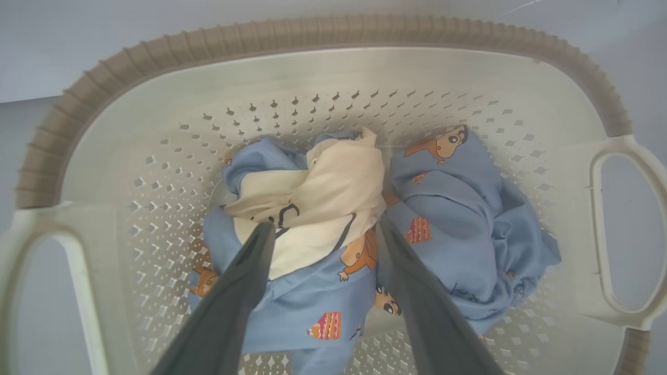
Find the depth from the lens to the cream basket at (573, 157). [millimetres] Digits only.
146
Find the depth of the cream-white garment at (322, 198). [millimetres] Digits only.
156
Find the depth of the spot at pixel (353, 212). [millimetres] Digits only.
154
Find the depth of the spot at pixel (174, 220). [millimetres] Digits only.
144
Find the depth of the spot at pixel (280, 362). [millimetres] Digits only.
193
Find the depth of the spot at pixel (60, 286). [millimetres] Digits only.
203
